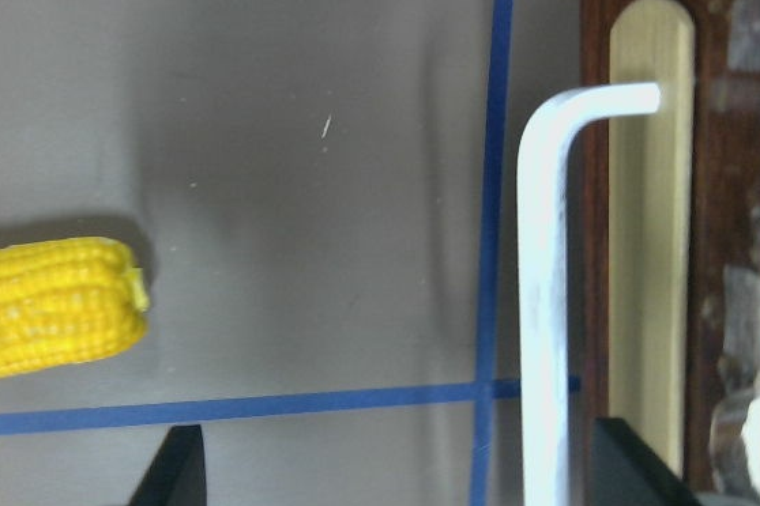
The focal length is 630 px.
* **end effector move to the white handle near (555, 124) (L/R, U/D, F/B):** right by 38 mm, up by 78 mm, back by 1 mm
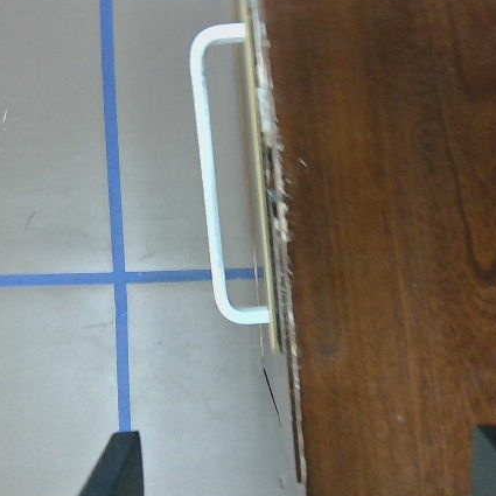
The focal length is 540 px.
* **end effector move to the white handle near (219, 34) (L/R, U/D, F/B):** left by 36 mm, up by 156 mm, forward by 152 mm
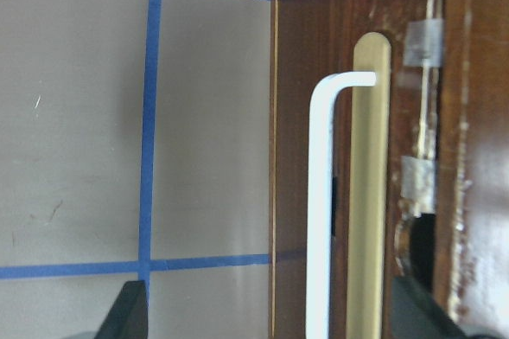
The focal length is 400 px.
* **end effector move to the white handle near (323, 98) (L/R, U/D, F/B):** right by 32 mm, up by 75 mm, forward by 50 mm
